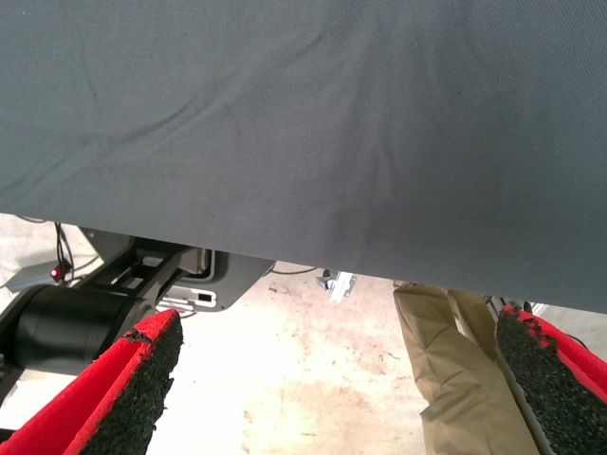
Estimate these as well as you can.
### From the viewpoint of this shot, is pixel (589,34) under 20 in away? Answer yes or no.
Yes

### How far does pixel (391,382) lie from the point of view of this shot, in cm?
181.6 cm

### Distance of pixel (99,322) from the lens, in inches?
19.8 in

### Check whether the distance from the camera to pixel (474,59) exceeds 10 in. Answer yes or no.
No

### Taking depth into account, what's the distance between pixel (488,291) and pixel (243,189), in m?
0.185 m

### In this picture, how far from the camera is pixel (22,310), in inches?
19.7 in

